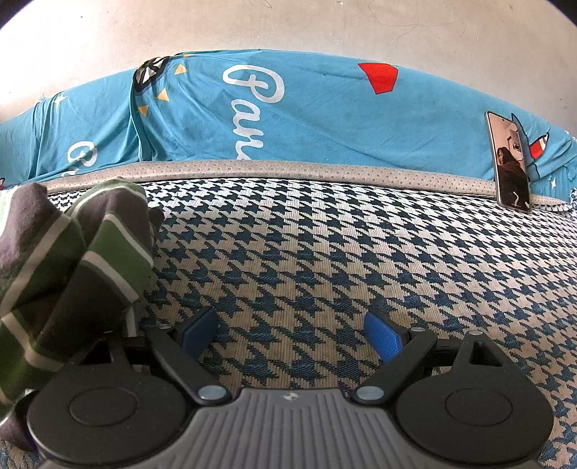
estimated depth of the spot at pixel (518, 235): 23.5 centimeters
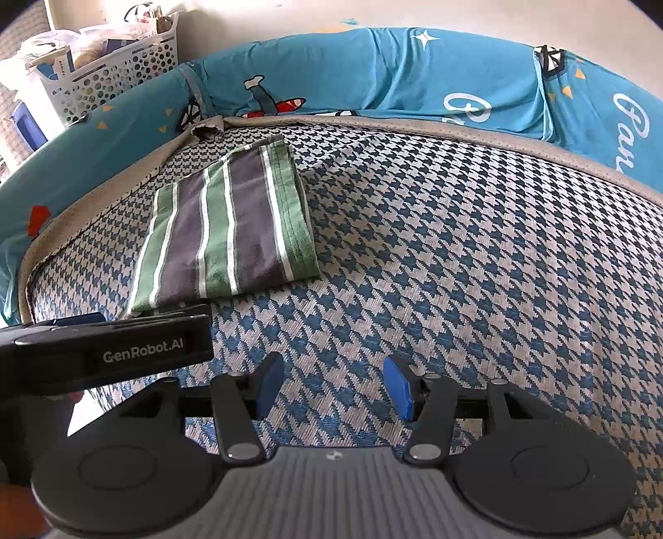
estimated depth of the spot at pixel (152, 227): 33.9 centimeters
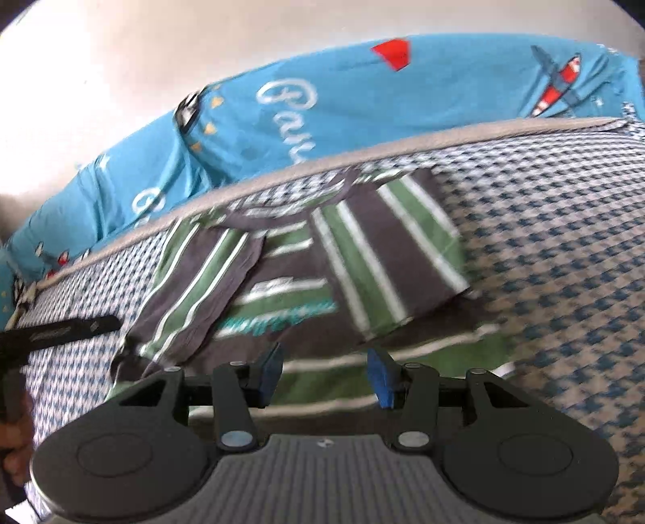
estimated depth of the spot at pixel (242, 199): 41.8 centimeters
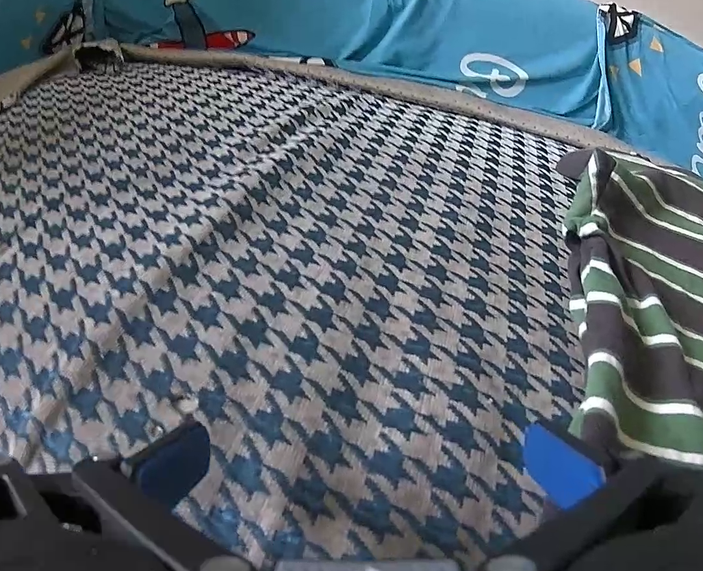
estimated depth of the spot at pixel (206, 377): 19.2 centimeters
